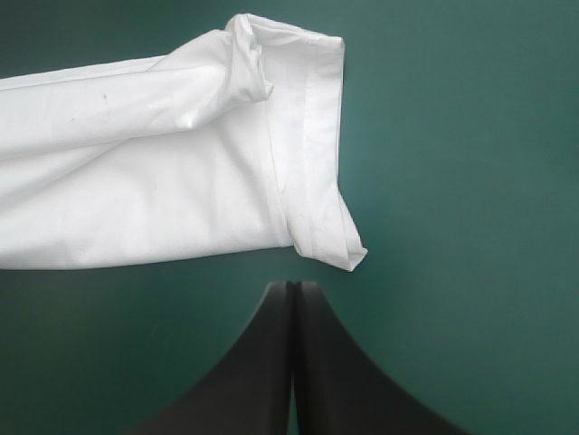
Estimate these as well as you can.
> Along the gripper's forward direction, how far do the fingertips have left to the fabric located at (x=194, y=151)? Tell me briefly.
Around 0.207 m to go.
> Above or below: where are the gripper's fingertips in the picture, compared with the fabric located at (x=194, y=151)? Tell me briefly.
In the picture, the gripper's fingertips are below the fabric located at (x=194, y=151).
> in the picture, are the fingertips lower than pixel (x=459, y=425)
No.
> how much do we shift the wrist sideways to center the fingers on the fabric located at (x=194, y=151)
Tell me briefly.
0.070 m left or so.
